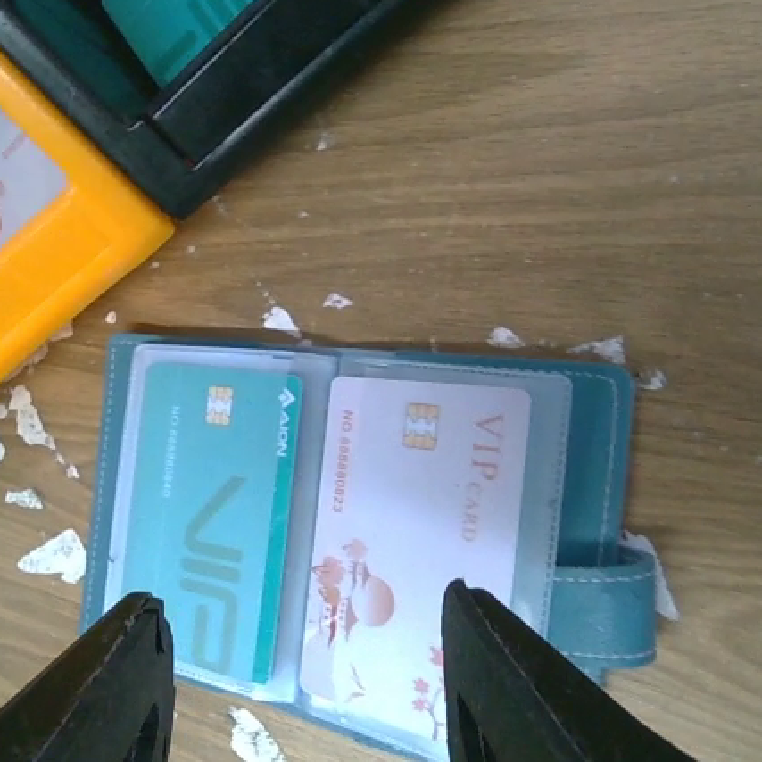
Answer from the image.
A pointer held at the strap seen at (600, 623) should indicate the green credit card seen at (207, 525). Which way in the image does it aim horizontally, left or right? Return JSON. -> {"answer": "left"}
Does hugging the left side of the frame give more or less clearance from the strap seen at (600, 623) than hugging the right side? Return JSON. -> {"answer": "more"}
